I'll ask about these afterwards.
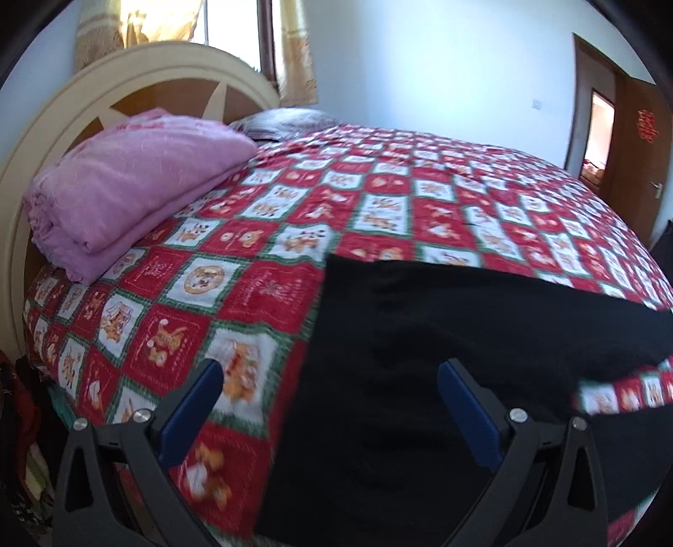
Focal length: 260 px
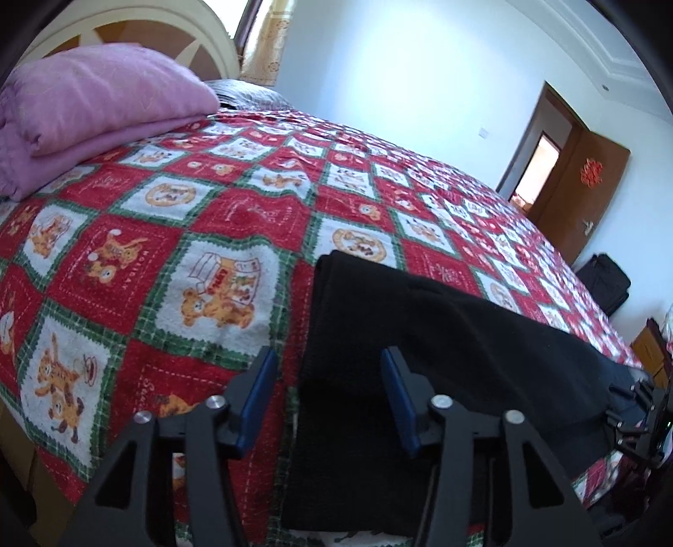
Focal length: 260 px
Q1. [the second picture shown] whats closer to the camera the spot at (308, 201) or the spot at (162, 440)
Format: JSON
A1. {"answer": "spot at (162, 440)"}

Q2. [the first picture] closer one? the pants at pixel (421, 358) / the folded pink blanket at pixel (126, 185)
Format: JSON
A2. {"answer": "pants"}

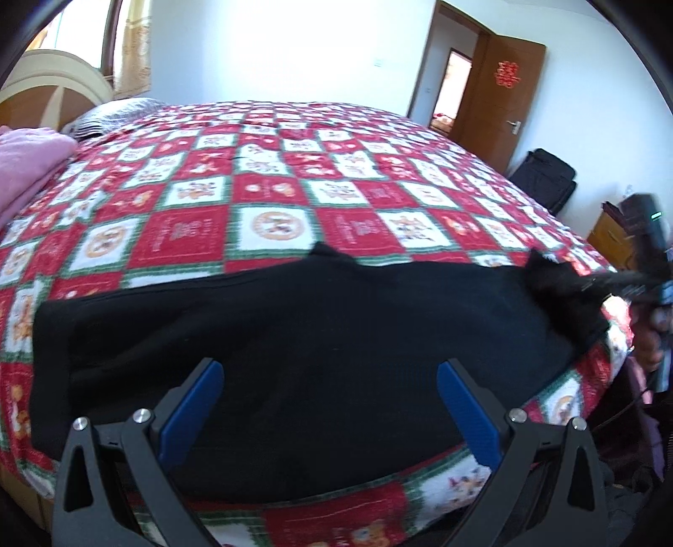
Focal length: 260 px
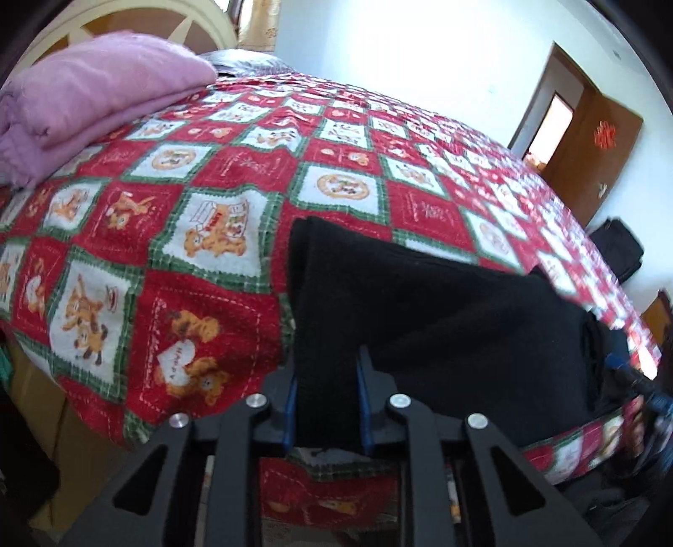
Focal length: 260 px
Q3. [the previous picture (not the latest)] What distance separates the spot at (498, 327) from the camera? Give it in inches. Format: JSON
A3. {"answer_in": 8.2}

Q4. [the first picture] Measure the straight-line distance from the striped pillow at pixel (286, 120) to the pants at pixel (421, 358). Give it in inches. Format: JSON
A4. {"answer_in": 44.6}

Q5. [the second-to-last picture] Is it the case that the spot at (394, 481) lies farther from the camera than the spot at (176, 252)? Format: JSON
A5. {"answer": false}

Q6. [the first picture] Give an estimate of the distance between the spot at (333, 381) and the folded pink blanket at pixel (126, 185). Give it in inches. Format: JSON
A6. {"answer_in": 16.9}

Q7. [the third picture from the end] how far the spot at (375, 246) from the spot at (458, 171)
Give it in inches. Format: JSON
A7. {"answer_in": 58.7}

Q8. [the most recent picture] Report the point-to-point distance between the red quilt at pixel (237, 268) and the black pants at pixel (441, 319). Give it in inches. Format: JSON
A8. {"answer_in": 5.3}

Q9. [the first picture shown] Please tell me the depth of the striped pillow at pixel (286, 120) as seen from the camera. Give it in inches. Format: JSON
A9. {"answer_in": 37.7}

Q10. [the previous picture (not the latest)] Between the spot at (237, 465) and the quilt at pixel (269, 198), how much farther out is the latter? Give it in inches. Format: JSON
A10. {"answer_in": 7.1}

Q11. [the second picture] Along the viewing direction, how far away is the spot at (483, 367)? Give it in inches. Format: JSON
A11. {"answer_in": 5.5}

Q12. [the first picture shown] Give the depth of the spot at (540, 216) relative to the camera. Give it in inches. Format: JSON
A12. {"answer_in": 16.9}

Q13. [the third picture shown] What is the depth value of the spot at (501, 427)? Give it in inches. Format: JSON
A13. {"answer_in": 2.2}

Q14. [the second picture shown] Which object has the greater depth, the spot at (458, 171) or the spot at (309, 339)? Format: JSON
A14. {"answer": "spot at (458, 171)"}

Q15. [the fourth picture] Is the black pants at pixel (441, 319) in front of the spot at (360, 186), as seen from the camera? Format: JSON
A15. {"answer": true}

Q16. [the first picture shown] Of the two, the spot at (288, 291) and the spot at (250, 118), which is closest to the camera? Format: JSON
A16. {"answer": "spot at (288, 291)"}

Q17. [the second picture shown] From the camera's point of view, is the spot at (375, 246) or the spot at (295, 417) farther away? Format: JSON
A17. {"answer": "spot at (375, 246)"}

